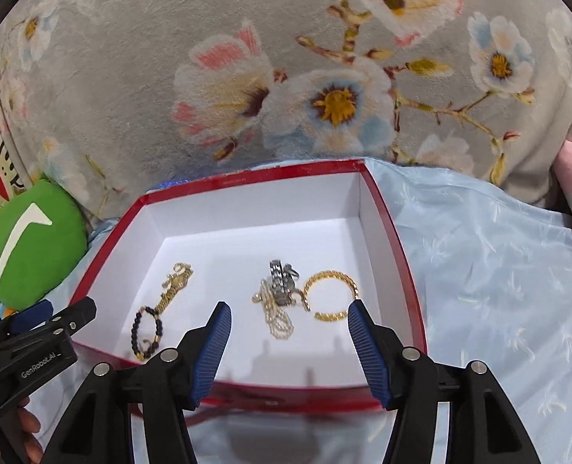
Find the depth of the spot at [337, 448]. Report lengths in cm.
13.3 centimetres

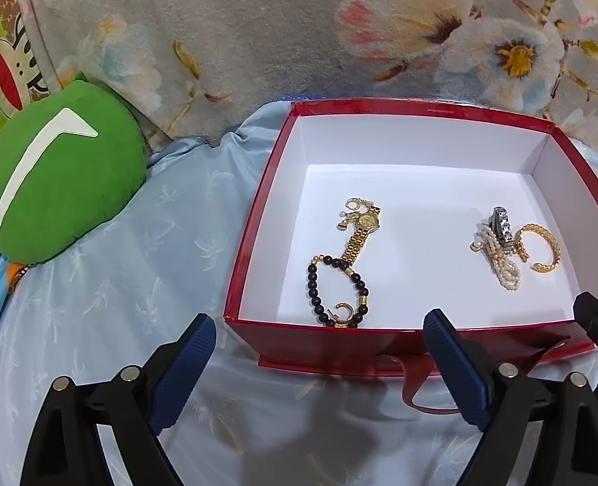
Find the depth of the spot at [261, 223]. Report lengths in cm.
20.2 centimetres

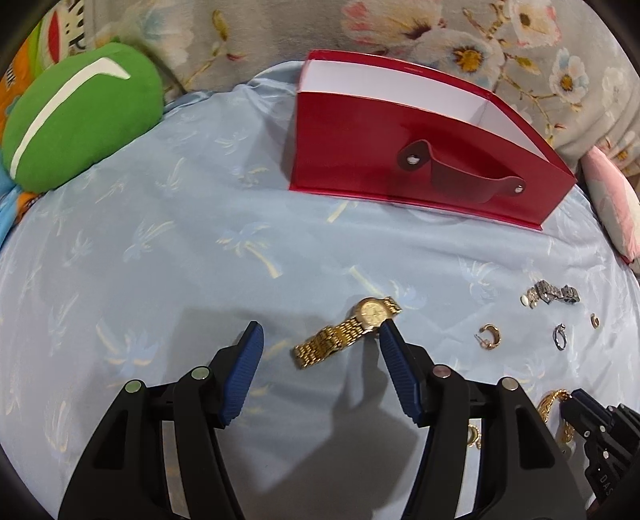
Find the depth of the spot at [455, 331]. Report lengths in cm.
13.5 centimetres

